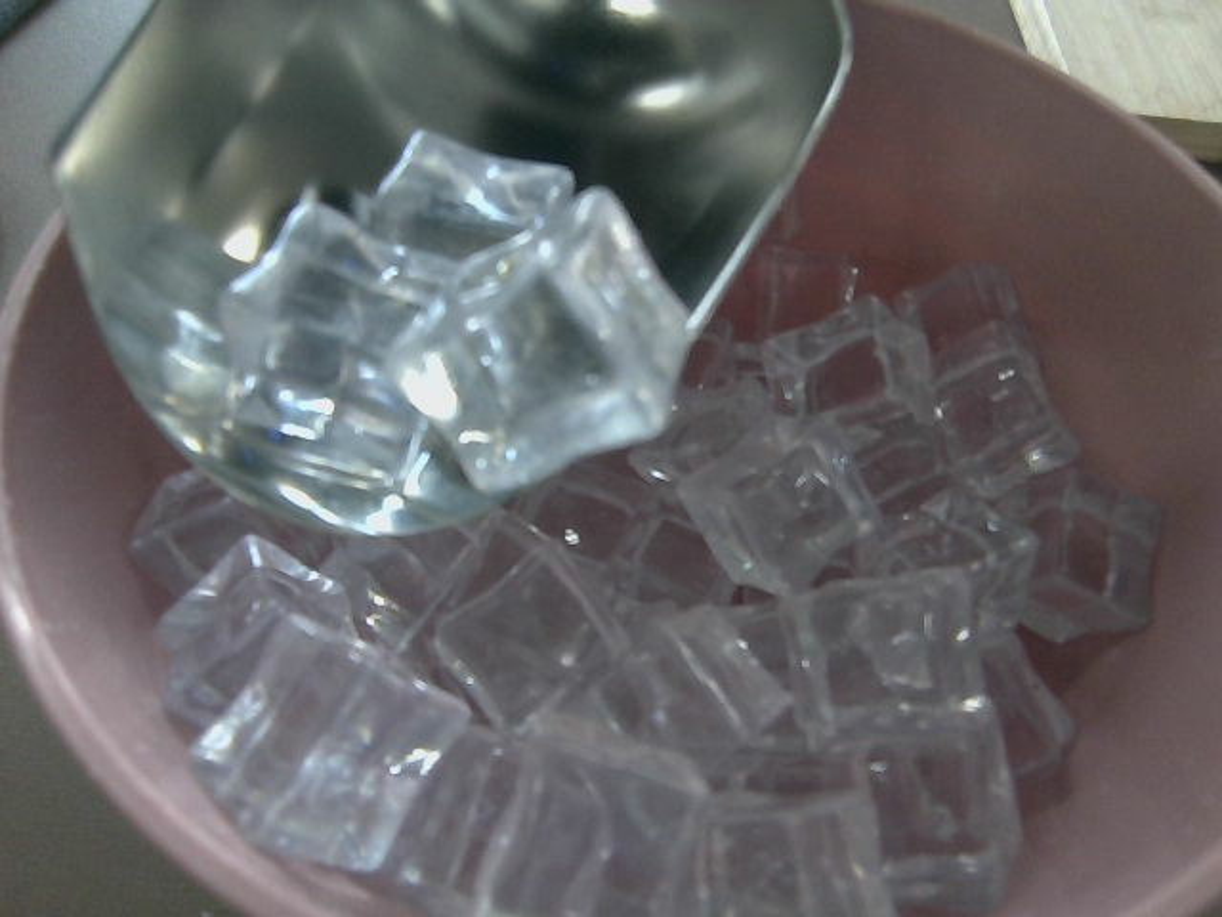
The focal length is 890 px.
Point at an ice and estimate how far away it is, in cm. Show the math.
Location: (545, 362)
Opposite edges: (435, 425), (662, 284)
Apparent size = √((662 − 435)² + (425 − 284)²) = 267 px
Physical size ≈ 4.2 cm
Distance = focal length × physical size / apparent size = 890 × 4.2 / 267 = 14.0 cm
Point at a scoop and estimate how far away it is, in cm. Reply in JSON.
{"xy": [690, 106], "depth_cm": 17.4}
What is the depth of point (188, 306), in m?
0.14
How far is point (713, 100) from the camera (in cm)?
17.1
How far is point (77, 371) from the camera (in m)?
0.15
